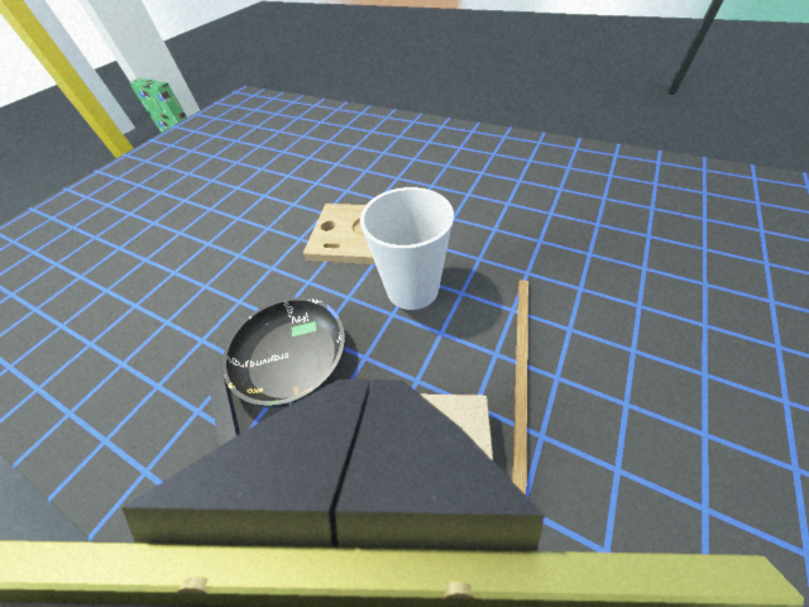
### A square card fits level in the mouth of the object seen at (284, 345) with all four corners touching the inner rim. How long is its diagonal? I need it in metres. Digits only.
0.107

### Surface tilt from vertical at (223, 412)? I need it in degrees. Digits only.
89

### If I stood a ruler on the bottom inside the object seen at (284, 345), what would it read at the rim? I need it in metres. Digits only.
0.022

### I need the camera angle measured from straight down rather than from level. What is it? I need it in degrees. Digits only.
37

